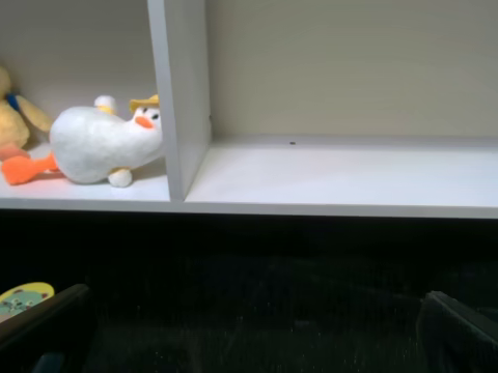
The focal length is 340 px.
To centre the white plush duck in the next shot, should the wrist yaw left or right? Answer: left
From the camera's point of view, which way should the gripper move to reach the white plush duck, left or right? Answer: left
